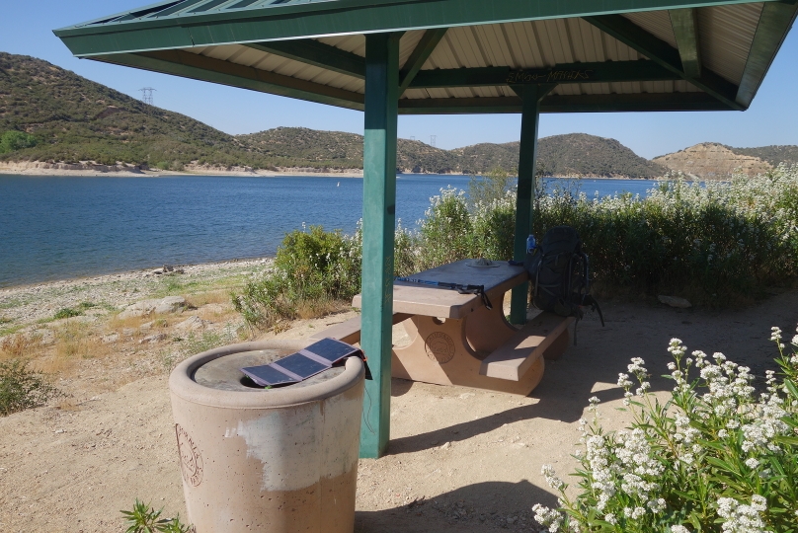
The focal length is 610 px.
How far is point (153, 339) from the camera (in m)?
8.781
